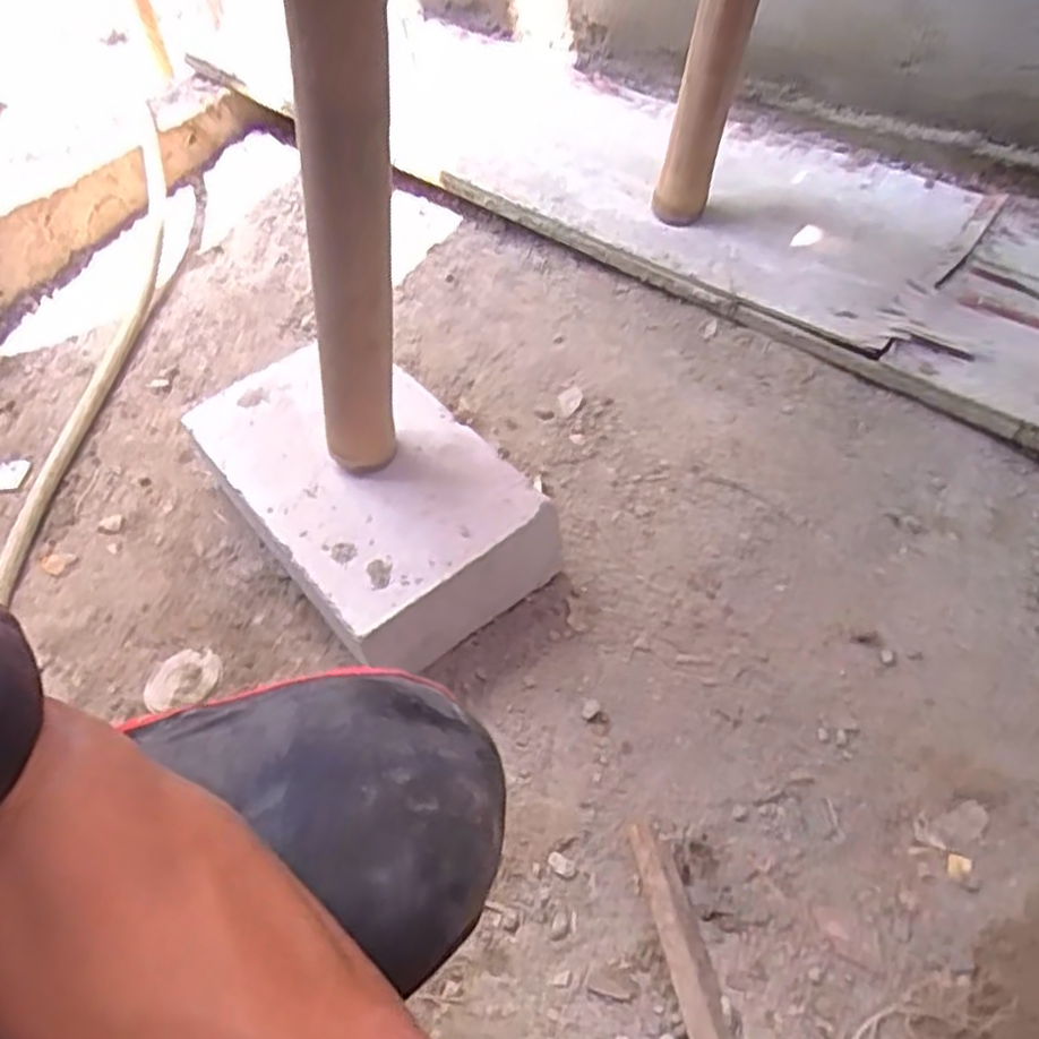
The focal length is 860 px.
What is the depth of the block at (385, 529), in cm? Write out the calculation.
Edges: (277, 362), (485, 625)
Physical span ~ 31.4 cm
Apparent span = sqrt((485 - 277)**2 + (625 - 362)**2) = 335 px
Distance from the camera = focal length * physical span / apparent span = 860 * 31.4 / 335 = 80.6 cm
